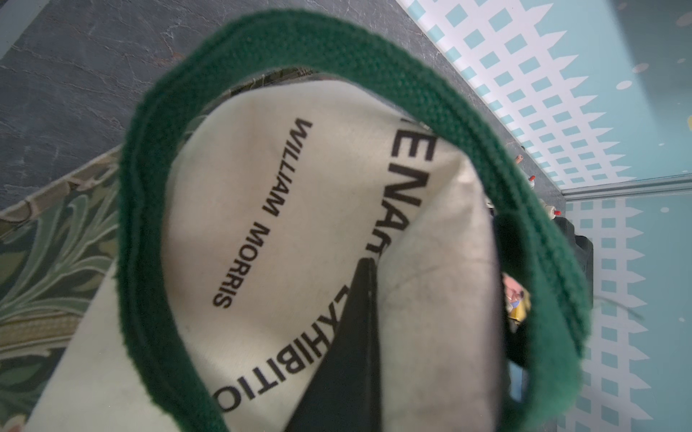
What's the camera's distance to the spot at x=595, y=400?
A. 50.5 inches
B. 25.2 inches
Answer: B. 25.2 inches
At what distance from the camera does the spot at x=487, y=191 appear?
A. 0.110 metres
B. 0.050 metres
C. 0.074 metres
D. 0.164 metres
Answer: C. 0.074 metres
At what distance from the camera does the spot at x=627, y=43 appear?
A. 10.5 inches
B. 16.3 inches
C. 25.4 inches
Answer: B. 16.3 inches
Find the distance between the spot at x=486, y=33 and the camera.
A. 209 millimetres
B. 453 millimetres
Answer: B. 453 millimetres
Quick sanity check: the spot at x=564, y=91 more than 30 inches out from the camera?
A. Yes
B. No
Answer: B. No
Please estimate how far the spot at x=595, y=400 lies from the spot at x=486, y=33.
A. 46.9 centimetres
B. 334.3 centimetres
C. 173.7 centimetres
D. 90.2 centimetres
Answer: D. 90.2 centimetres
